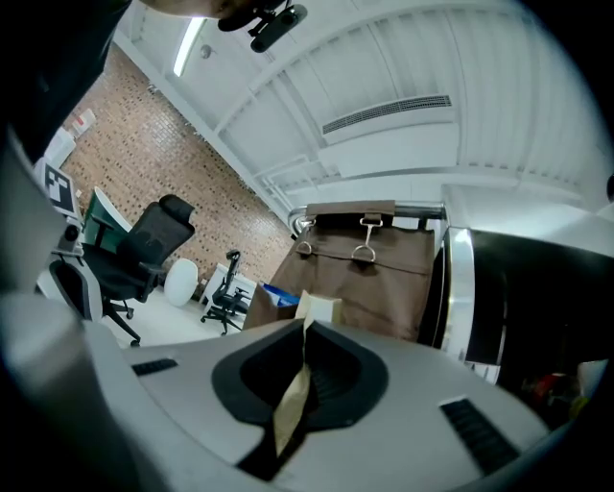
<question>What's the z-distance of the point at x=319, y=270 from the camera? (Unit: metres)</question>
<answer>0.22</answer>
<question>What's the z-distance of the point at x=427, y=249 from the camera? (Unit: metres)</question>
<answer>0.16</answer>
<question>What's the z-distance of the point at x=222, y=261 from the camera? (Unit: metres)</question>
<answer>2.40</answer>
<question>What's the z-distance of the point at x=274, y=258 from the camera? (Unit: metres)</question>
<answer>3.28</answer>
<question>What's the z-distance of the point at x=358, y=299 from the camera? (Unit: metres)</question>
<answer>0.17</answer>
<question>What's the z-distance of the point at x=370, y=137 from the camera? (Unit: metres)</question>
<answer>1.24</answer>
